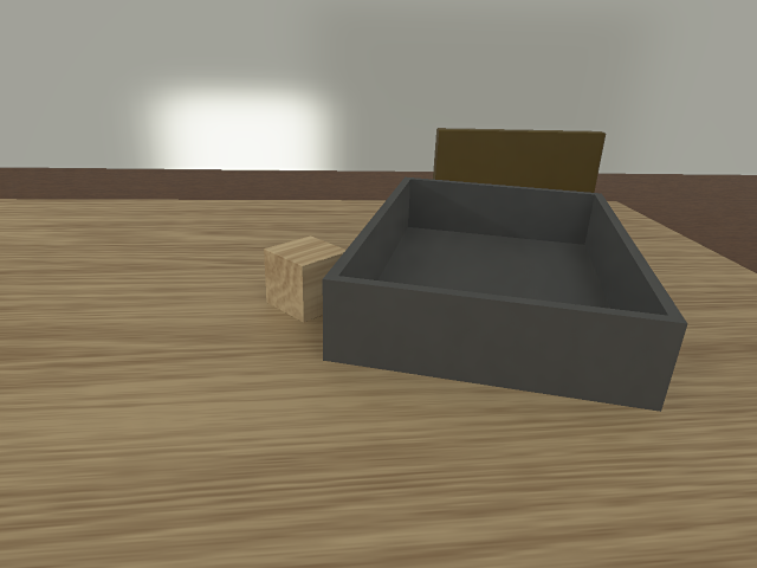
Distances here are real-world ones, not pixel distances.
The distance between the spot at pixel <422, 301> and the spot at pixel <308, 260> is 85 mm.
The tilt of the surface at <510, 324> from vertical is 0 degrees.
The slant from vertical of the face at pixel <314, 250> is 90 degrees.
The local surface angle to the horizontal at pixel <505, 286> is 0 degrees.
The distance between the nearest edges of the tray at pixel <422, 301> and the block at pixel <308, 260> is 5 mm.
